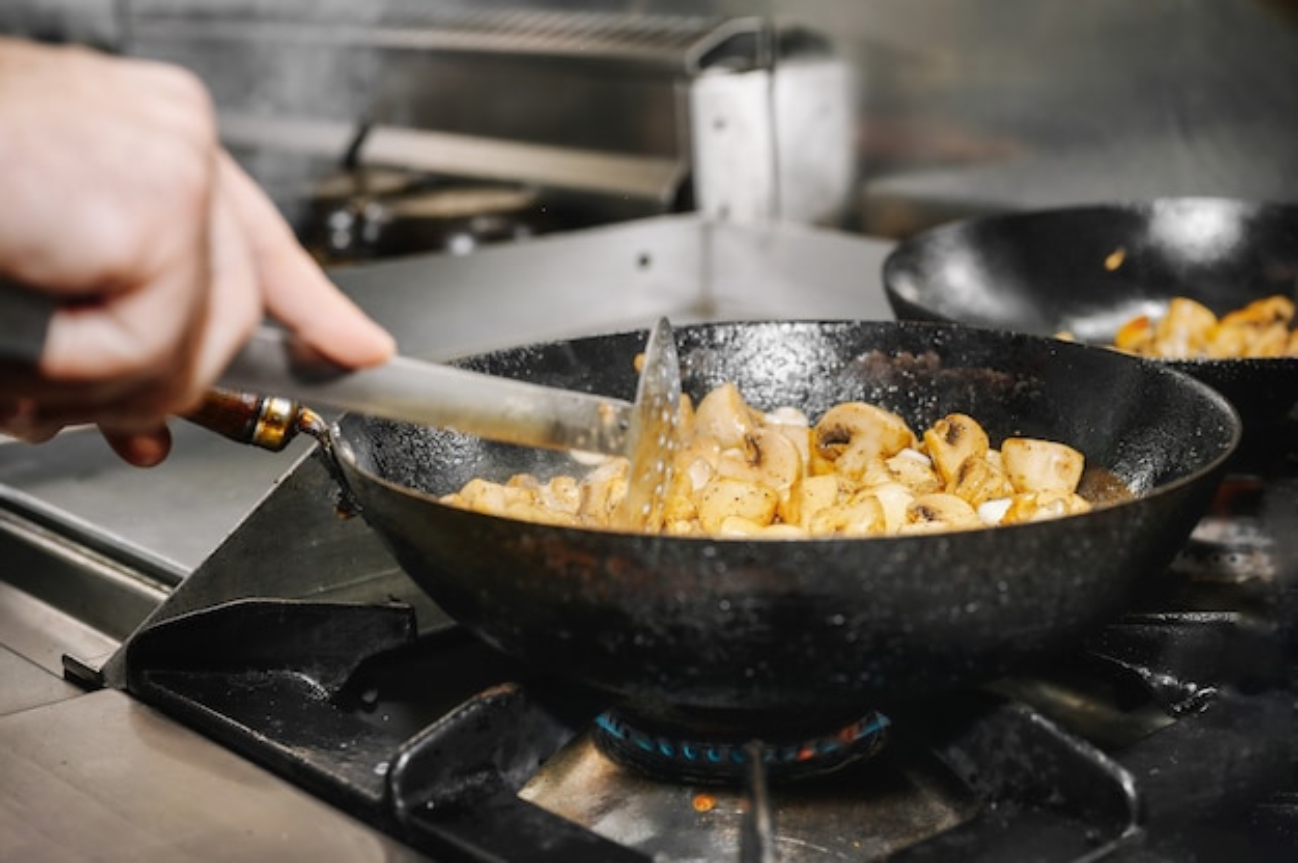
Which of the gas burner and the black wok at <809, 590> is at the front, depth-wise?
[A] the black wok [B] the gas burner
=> [A] the black wok
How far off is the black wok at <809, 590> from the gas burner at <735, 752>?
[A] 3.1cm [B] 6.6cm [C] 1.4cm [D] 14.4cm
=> [D] 14.4cm
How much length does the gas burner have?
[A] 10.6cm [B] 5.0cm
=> [A] 10.6cm
